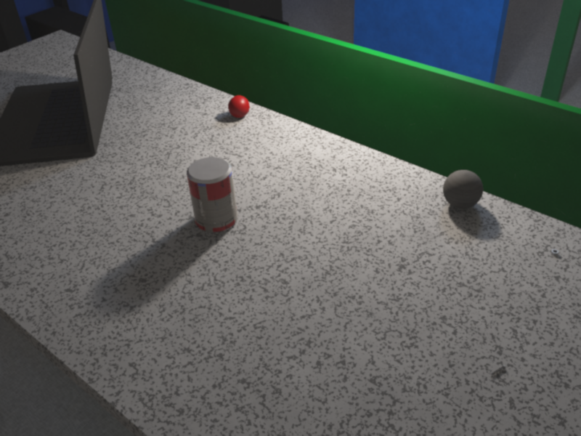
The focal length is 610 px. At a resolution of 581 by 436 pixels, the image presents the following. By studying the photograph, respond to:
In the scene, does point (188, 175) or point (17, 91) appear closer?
point (188, 175)

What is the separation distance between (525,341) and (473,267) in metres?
0.153

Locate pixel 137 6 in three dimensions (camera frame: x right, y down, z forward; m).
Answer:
(-0.445, -0.617, 1.782)

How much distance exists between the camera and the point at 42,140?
1276mm

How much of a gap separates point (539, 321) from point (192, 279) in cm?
51.4

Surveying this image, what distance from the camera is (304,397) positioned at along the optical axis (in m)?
0.779

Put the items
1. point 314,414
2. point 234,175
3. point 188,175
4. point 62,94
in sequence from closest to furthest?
1. point 314,414
2. point 188,175
3. point 234,175
4. point 62,94

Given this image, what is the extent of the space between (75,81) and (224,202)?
0.707 m

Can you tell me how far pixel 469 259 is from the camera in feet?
3.165

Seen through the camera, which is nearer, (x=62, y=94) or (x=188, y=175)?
(x=188, y=175)

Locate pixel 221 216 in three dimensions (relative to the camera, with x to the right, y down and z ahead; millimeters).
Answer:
(-115, -2, 1018)

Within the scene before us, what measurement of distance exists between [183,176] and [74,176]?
0.216 m

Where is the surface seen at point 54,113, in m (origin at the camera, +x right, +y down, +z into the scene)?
(-0.526, -0.233, 1.365)

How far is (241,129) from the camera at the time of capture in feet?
4.274

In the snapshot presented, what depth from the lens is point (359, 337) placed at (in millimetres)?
851

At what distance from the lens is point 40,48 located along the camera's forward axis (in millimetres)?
1687

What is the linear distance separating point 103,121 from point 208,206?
1.595 feet

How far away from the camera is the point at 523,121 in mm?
1173

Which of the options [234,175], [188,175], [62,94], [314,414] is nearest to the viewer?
[314,414]

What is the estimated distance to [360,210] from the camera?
1.072m

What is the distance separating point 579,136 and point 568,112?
0.051 m

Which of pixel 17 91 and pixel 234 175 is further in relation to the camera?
pixel 17 91

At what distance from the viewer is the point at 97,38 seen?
1316mm
